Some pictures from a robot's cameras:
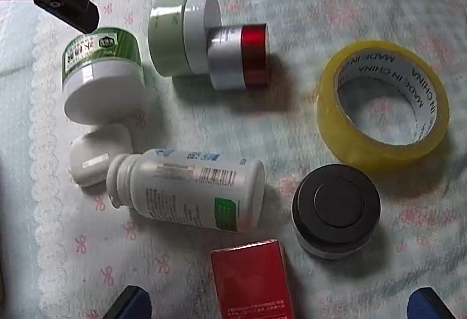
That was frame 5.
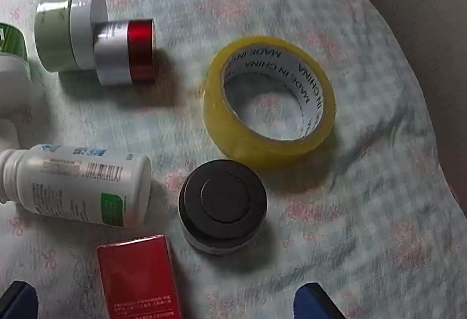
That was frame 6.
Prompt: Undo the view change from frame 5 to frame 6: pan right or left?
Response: Left.

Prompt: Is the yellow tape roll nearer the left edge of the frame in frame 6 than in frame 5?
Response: Yes.

